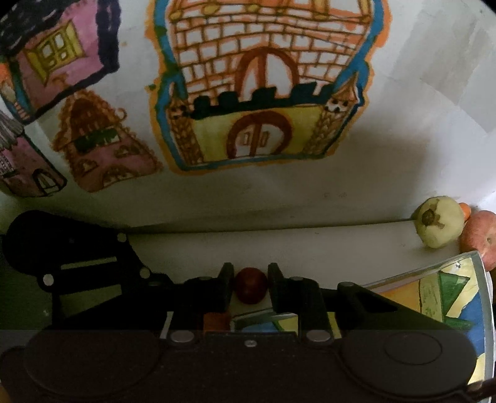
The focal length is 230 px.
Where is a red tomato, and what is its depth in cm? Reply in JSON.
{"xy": [251, 285], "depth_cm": 13.4}
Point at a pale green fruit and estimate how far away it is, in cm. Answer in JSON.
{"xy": [439, 222], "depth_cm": 15.7}
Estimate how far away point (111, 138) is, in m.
0.080
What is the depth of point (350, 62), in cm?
6.2
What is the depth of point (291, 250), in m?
0.183
